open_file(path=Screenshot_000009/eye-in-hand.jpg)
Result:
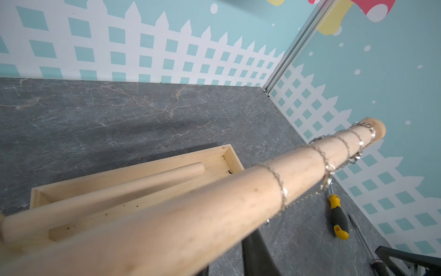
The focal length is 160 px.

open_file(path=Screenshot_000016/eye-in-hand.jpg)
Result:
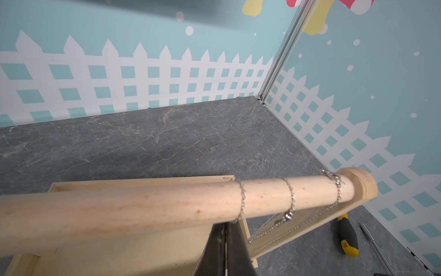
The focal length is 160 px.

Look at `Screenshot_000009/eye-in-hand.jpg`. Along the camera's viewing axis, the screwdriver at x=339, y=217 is 15 inches out.
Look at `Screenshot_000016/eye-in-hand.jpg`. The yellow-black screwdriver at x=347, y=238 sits 13 inches from the camera.
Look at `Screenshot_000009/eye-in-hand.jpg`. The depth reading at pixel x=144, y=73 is 17 inches.
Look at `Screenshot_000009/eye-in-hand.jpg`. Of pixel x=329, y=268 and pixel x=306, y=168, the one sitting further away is pixel x=329, y=268.
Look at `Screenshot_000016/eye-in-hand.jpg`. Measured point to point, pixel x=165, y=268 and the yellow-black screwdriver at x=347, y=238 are 14 inches apart.
